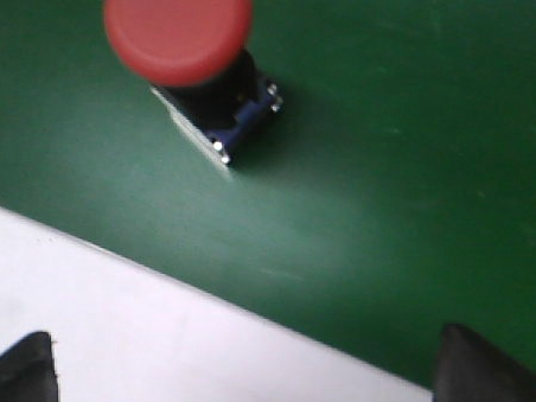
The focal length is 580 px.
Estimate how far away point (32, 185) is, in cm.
22.4
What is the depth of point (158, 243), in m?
0.216
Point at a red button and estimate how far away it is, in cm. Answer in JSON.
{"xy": [178, 1], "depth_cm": 13.5}
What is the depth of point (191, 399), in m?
0.272
